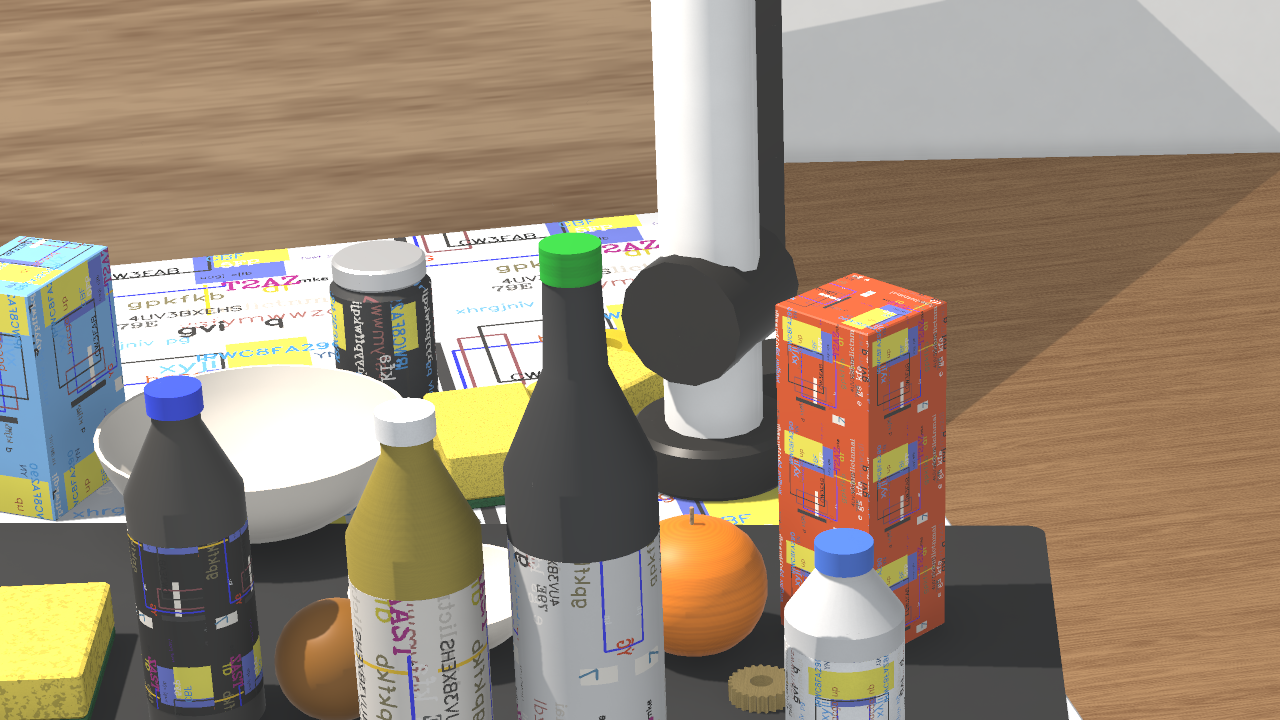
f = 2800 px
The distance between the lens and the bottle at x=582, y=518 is 1.34 metres.
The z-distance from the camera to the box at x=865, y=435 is 1.51 metres.
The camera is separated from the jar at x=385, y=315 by 1.81 metres.
